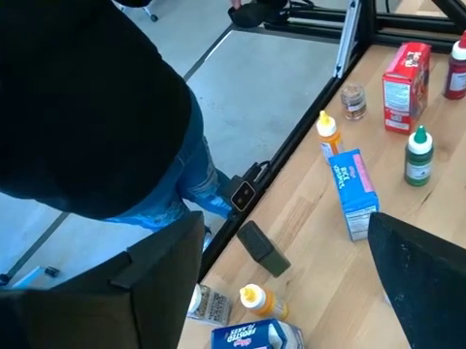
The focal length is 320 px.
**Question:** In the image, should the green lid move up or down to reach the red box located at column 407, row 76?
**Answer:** up

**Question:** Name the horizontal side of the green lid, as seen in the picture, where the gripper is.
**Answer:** left

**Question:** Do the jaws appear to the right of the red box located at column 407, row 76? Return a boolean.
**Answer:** false

